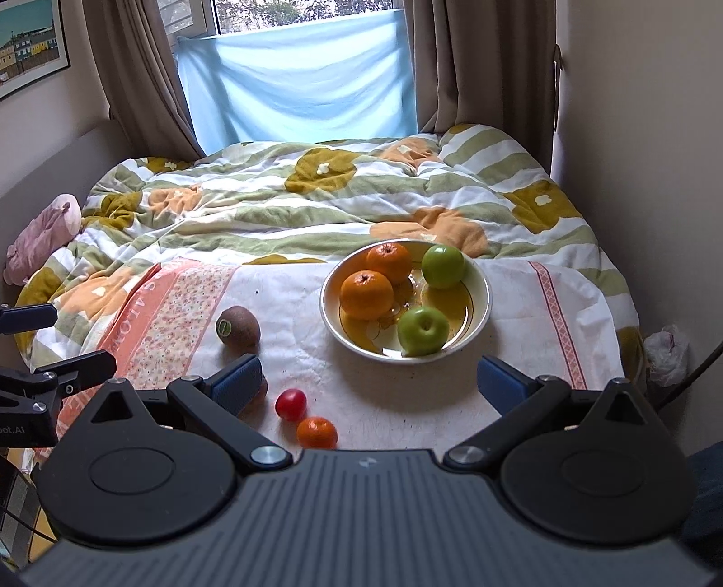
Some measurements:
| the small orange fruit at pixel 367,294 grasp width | 6.1cm |
